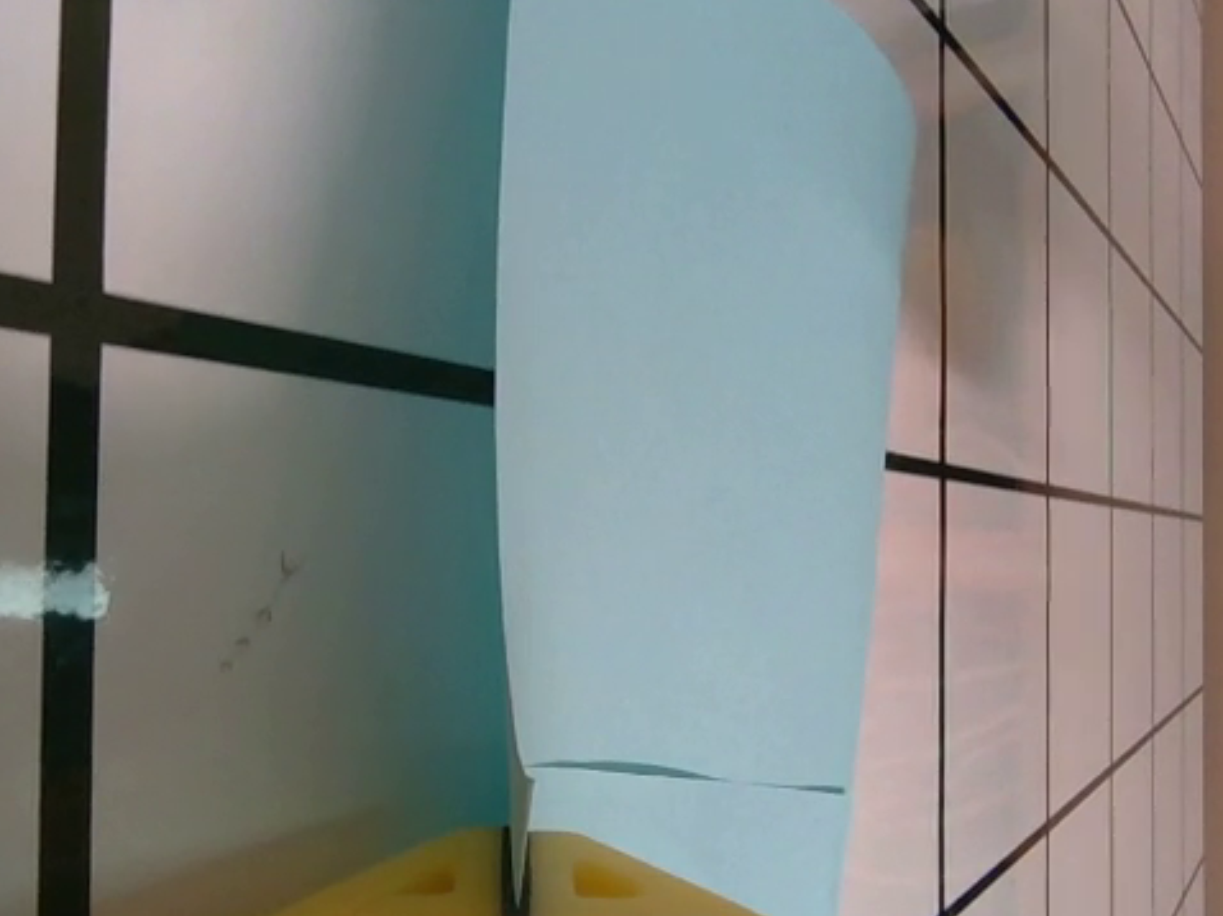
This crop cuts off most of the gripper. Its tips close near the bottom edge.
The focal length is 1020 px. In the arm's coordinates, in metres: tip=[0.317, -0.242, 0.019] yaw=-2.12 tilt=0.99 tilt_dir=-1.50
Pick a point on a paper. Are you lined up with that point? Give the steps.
Paper: at (707, 144)
Spot straight below the gripper: (423, 859)
Error right in the image ≈ 0.043 m
Error up in the image ≈ 0.085 m
Image right, in the arm's axes = (cos(yaw), sin(yaw)) = (cos(-2.12), sin(-2.12)) = (-0.522, -0.853)
Image up, in the arm's axes = (-sin(yaw), cos(yaw)) = (0.853, -0.522)
Move = error right × image right + error up × image up = 0.043 × (-0.522, -0.853) + 0.085 × (0.853, -0.522) = (0.050, -0.081) m
Target = tip + move = (0.317, -0.242) + (0.050, -0.081) = (0.367, -0.323) m
Distance to move = √(0.050² + (-0.081)²) = 0.095 m
Lined up (within 0.02 m)? 0.095 ≥ 0.02, so no
